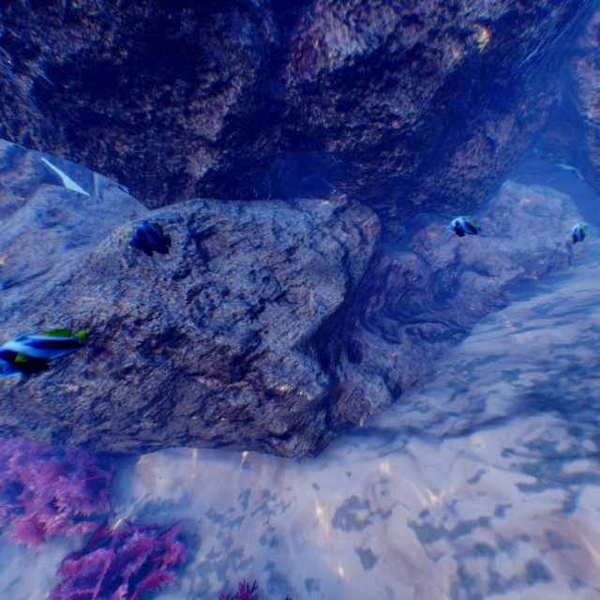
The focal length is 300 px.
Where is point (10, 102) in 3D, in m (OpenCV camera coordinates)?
(-2.85, -1.94, 2.96)

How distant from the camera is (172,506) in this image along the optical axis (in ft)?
14.7

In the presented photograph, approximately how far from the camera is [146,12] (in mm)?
2418

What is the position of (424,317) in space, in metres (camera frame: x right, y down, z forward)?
(2.60, 0.36, 6.27)

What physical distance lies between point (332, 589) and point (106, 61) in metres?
5.42

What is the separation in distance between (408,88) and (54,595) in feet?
23.5

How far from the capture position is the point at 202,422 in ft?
13.8

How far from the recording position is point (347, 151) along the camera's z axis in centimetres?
396

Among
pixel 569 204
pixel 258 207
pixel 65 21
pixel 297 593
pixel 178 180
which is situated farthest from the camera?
pixel 569 204

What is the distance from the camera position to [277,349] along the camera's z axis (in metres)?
3.90

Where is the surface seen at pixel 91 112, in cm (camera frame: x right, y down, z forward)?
(-207, -187, 298)

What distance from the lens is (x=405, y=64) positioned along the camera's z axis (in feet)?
10.9

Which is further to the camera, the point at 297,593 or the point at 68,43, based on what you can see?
the point at 297,593

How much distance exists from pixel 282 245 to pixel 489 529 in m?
3.73

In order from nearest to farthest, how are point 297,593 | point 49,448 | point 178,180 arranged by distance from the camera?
point 297,593 < point 178,180 < point 49,448

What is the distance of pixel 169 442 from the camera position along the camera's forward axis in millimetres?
4871

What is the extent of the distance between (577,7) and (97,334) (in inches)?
273

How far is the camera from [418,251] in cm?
678

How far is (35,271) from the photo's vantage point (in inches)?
156

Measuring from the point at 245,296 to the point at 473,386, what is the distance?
330 cm

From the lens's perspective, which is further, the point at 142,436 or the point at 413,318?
the point at 413,318

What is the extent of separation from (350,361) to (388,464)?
153 cm
